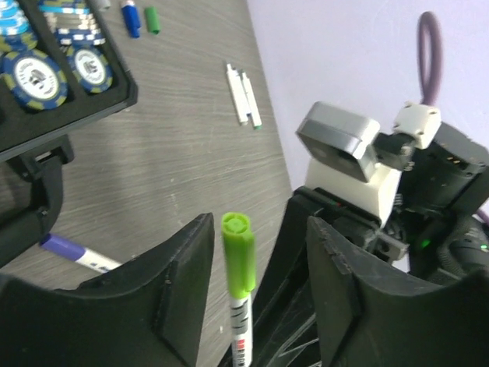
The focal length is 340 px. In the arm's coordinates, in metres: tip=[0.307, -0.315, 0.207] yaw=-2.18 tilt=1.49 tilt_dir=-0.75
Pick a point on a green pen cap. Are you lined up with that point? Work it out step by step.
Green pen cap: at (236, 223)
Where the gripper would land if lowered straight down: (13, 275)
Error right in the picture ≈ -0.021 m (measured parallel to the ground, though from here the point appears right of the landing spot)
Error up in the picture ≈ -0.008 m (measured parallel to the ground, though from here the point appears above the landing spot)
Picture right, in the arm's axes = (cos(yaw), sin(yaw)) = (cos(-2.18), sin(-2.18)) = (-0.572, -0.820)
Picture up, in the arm's axes = (-sin(yaw), cos(yaw)) = (0.820, -0.572)
Move = error right × picture right + error up × picture up = -0.021 × (-0.572, -0.820) + (-0.008) × (0.820, -0.572) = (0.005, 0.022) m
New position = tip + move = (0.307, -0.315) + (0.005, 0.022) = (0.312, -0.293) m
Distance to move = √(0.005² + 0.022²) = 0.023 m
Lined up (within 0.02 m)? 0.023 ≥ 0.02, so no
